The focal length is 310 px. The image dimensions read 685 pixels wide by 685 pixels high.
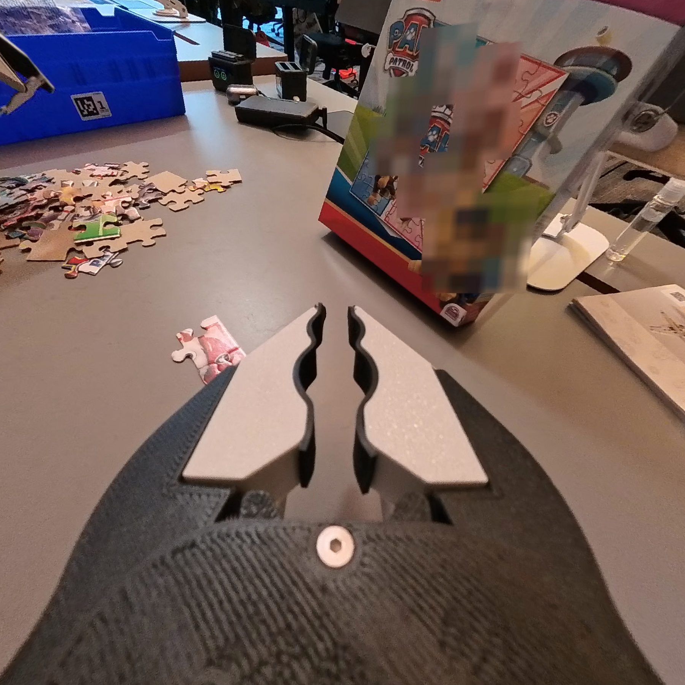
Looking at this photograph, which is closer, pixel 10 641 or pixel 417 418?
pixel 417 418

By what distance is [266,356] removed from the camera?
0.323ft

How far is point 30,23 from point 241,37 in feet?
1.03

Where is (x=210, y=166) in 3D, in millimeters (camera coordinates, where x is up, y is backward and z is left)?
(236, -397, 176)

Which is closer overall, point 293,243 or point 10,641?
point 10,641

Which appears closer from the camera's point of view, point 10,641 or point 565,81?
point 10,641

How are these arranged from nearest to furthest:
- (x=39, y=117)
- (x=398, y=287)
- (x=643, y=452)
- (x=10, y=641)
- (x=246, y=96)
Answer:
1. (x=10, y=641)
2. (x=643, y=452)
3. (x=398, y=287)
4. (x=39, y=117)
5. (x=246, y=96)

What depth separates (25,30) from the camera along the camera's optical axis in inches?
17.06

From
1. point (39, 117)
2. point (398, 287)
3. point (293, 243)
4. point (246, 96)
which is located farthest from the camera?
point (246, 96)

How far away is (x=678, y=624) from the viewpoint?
5.98 inches

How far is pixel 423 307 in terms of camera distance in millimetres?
270

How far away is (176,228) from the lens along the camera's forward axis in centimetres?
30.9

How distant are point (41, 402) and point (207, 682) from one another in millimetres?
227

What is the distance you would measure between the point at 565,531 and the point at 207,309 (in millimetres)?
249

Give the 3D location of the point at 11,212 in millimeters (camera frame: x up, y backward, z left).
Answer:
(131, -296, 332)

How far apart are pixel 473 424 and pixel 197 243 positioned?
1.002ft

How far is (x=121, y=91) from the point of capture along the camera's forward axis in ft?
1.39

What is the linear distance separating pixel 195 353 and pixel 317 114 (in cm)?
47.5

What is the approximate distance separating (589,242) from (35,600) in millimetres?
524

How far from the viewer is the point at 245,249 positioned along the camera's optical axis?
0.30 m

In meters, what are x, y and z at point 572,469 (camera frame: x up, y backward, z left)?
(-0.078, -0.193, -0.142)

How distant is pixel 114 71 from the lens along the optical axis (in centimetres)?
40.6

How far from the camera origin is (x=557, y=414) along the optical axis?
0.709ft
